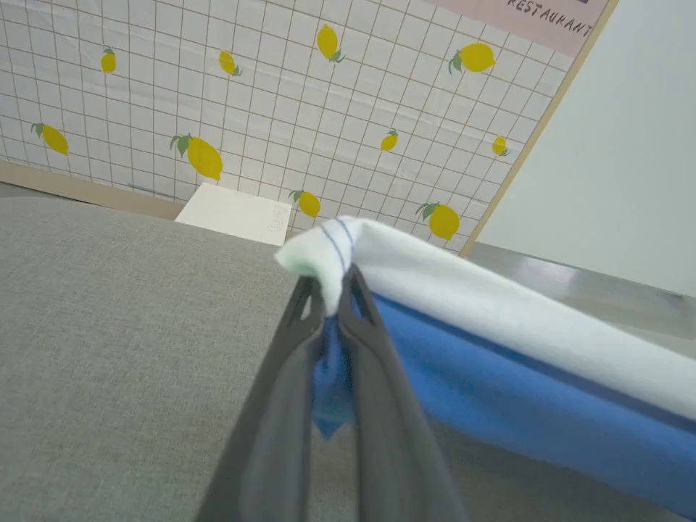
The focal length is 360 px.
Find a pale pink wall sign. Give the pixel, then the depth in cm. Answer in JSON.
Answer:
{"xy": [529, 22], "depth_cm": 65.5}

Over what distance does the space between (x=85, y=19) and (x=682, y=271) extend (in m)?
1.848

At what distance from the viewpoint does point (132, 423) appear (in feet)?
0.622

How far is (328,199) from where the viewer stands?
0.855 metres

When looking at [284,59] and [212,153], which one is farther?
[212,153]

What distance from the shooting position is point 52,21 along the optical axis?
59.4 centimetres

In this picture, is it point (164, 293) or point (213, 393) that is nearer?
point (213, 393)

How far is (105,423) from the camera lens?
0.185 m

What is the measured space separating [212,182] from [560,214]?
101.5cm

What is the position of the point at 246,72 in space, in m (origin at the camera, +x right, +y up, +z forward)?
(-0.202, 0.374, 0.676)

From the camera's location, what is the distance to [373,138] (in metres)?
0.772

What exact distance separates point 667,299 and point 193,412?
1823mm

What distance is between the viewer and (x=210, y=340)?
0.811 ft

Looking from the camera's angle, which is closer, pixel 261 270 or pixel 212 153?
pixel 261 270

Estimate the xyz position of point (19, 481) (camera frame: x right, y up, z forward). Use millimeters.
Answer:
(-156, -106, 153)

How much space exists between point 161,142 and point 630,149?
3.992 ft

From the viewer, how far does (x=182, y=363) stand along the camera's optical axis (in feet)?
0.744

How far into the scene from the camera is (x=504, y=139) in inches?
30.94
